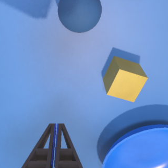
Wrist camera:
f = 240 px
Prompt: Is the distance from the camera to the surface at 116,115 greater than the distance to the cube near 124,79? Yes or no?
Response: Yes

Prompt: Is the distance from the camera to the bowl near 154,162 greater than the distance to the ball near 79,9? Yes or no?
Response: Yes

Prompt: Is the distance from the camera to the surface at 158,10 greater than the distance to the surface at 20,89? Yes or no?
Response: No

Prompt: Is the separation between the surface at 143,33 and the camera under 4.6 inches? Yes or no?
Response: No

Prompt: The cube near 124,79 from the bowl near 154,162, distance (inches)? Tell me briefly.
Response: 6.8 inches or so.

